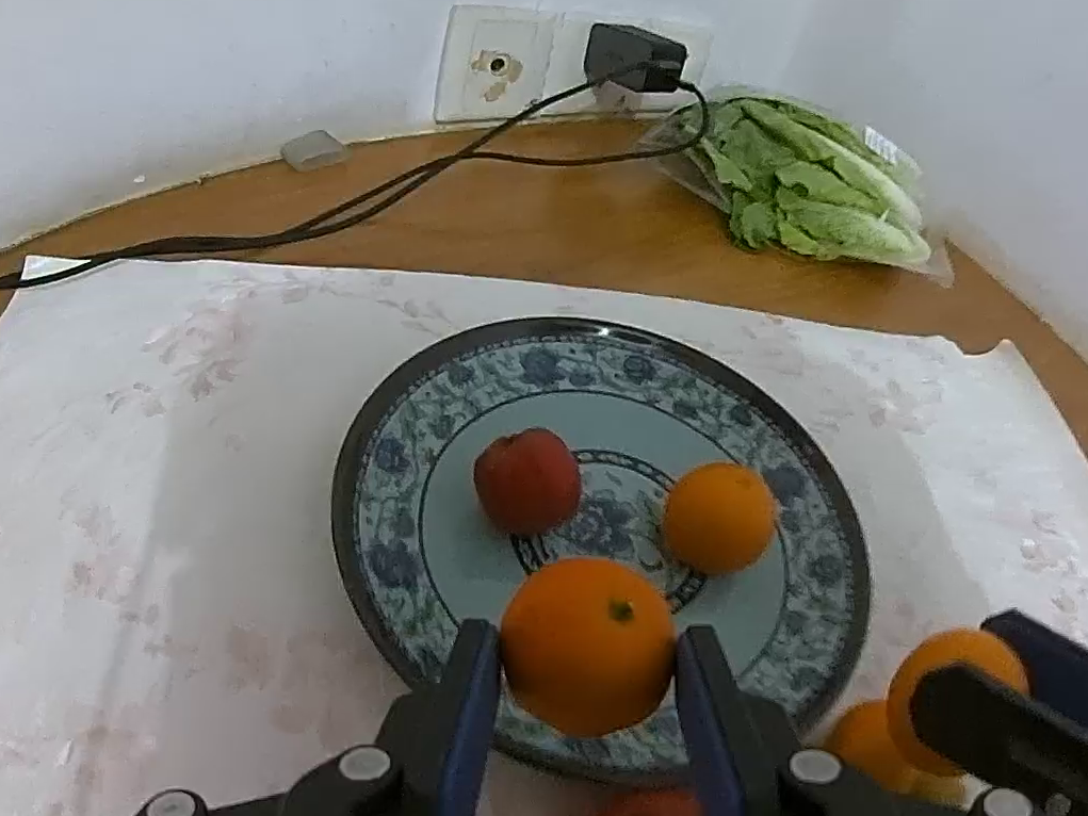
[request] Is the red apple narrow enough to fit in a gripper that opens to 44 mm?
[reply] yep
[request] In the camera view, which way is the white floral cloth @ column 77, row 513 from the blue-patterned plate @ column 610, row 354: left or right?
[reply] left
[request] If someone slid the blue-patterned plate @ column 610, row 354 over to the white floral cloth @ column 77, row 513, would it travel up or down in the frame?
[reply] down
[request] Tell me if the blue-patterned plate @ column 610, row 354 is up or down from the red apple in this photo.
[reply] up
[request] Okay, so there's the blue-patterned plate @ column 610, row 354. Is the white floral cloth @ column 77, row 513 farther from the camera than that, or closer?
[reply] closer
